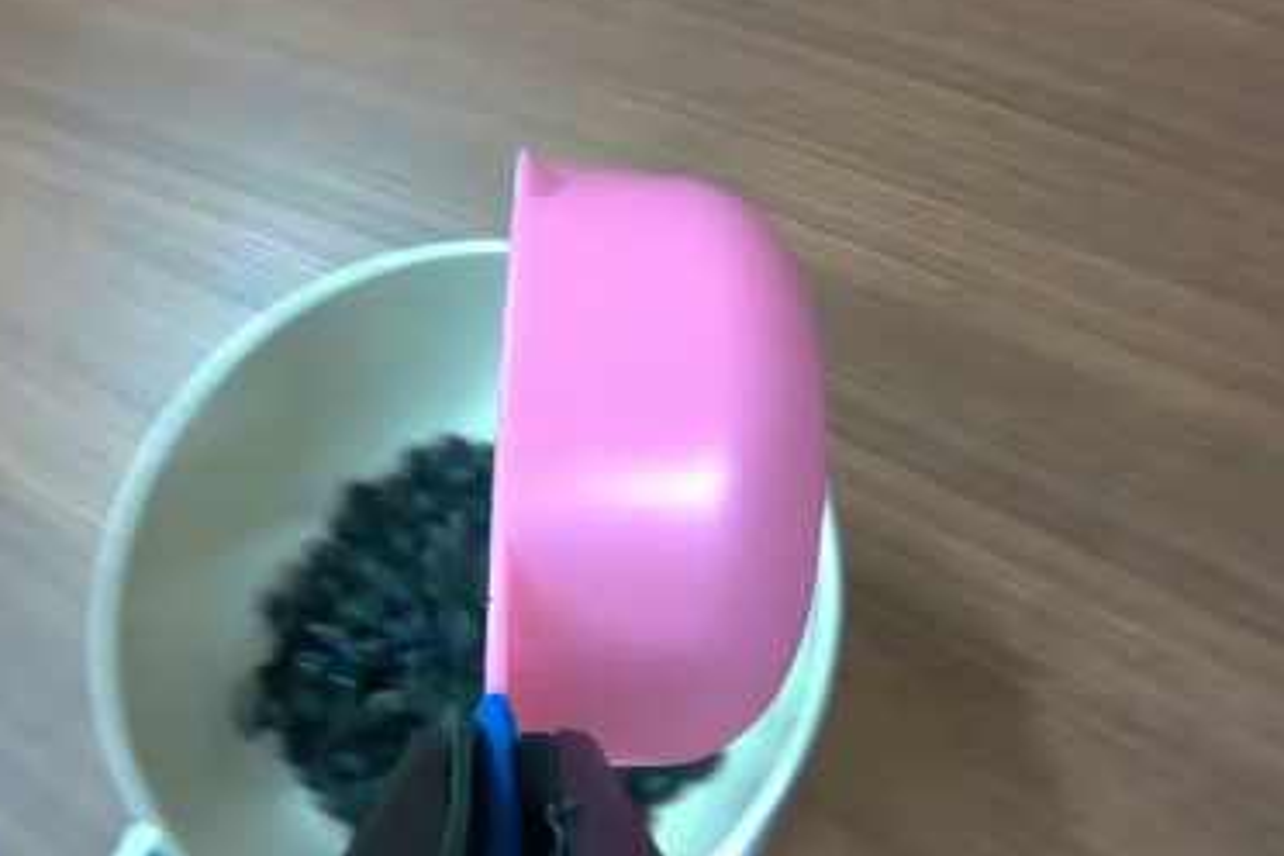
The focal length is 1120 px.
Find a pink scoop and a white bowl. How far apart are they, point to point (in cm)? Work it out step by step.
Pink scoop: at (664, 426), depth ≈ 11.5 cm
White bowl: at (357, 374), depth ≈ 30.7 cm
Gap in the image plane ≈ 5.8 cm
Depth gap = 30.7 - 11.5 = 19.2 cm
Total distance = sqrt(gap in the image plane^2 + depth gap^2) = sqrt(5.8^2 + 19.2^2) = 20.1 cm
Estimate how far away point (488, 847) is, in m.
0.080
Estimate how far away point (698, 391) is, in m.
0.117
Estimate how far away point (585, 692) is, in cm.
11.6
